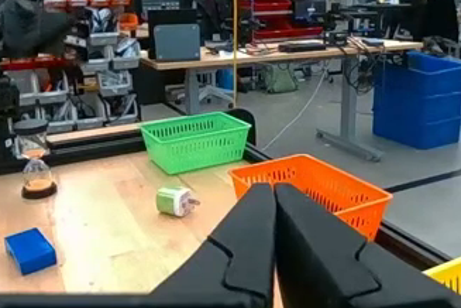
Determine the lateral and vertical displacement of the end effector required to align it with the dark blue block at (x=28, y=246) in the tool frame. It's 21.2 centimeters to the left and 21.8 centimeters down in the gripper's frame.
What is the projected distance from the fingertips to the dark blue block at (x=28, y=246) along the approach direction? 29.1 centimeters or so.
